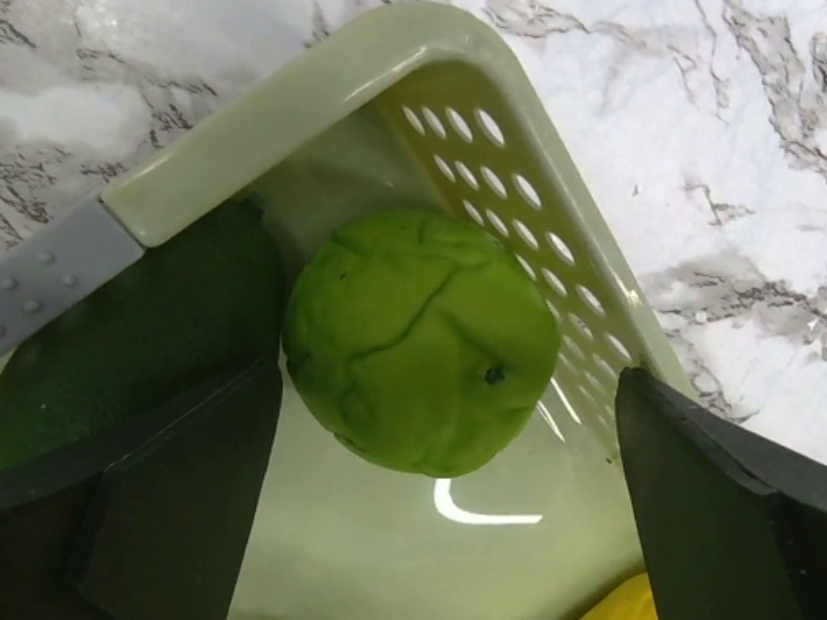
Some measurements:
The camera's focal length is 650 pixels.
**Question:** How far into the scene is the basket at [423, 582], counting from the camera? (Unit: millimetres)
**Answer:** 237mm

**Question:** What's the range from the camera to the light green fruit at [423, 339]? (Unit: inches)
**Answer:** 5.4in

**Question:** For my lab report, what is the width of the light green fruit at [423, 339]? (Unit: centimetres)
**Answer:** 6.3cm

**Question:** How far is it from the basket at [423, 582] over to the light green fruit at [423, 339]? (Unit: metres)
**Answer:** 0.139m

